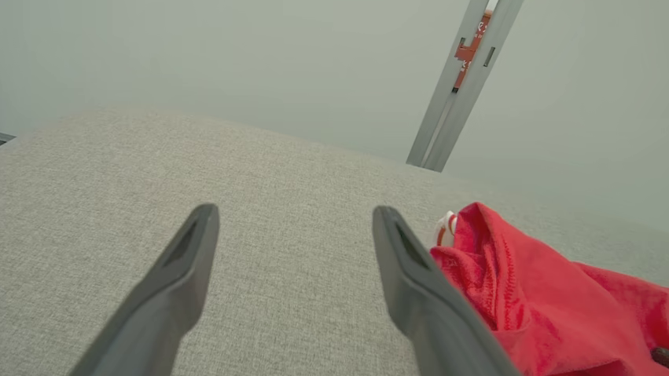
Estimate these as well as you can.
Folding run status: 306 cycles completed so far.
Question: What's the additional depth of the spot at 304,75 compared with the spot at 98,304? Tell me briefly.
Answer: Around 549 mm, I think.

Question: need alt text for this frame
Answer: Two gripper fingers over a grey textured surface with crumpled red cloth to the right.

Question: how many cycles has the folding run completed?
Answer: 306 cycles

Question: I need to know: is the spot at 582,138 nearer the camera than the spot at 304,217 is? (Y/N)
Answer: N

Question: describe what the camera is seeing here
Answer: A gripper's two dark fingers reach over a speckled grey surface, with bunched red fabric on the right and a pale wall with a metal strip behind.

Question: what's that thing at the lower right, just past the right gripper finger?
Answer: A crumpled piece of red fabric

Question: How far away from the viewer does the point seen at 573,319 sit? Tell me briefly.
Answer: 261 mm from the camera.

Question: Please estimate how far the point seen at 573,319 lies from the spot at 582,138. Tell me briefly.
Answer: They're about 663 mm apart.

